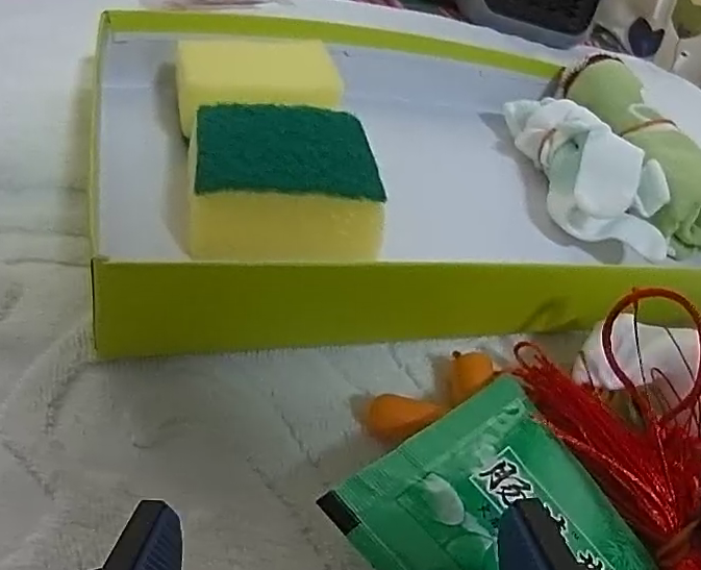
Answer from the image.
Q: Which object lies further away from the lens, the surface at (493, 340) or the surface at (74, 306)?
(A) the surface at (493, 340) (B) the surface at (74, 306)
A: A
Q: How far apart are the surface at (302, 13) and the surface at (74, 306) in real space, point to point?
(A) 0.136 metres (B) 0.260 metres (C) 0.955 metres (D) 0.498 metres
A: B
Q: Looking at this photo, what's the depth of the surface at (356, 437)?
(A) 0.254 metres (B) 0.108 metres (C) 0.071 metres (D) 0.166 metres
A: D
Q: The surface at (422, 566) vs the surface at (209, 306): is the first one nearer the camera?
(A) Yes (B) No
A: A
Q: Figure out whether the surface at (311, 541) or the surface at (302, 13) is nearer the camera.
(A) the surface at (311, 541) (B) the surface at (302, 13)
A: A
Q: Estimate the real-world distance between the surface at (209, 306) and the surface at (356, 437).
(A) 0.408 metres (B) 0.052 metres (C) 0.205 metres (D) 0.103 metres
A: B
